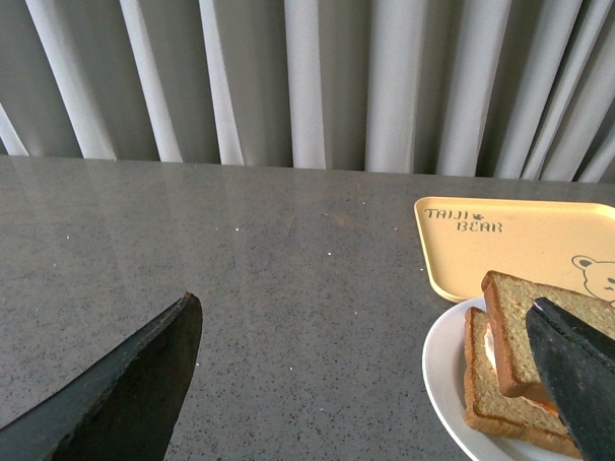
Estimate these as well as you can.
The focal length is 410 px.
Should the end effector go left or right so it's aligned with the plate @ (447, 375)? Answer in a sentence. To center on the plate @ (447, 375), the arm must translate right.
What is the projected distance from the fingertips to the plate @ (447, 375) along the approach direction? Answer in a sentence. Depth-wise, along the approach, the plate @ (447, 375) lies in front of the fingers by 15.0 centimeters.
How much do I need to move up or down, in my own frame, to center the gripper on the plate @ (447, 375)? Answer in a sentence. The TCP, moving up or down in the tool frame to center on the plate @ (447, 375), needs to go 20.9 centimeters down.
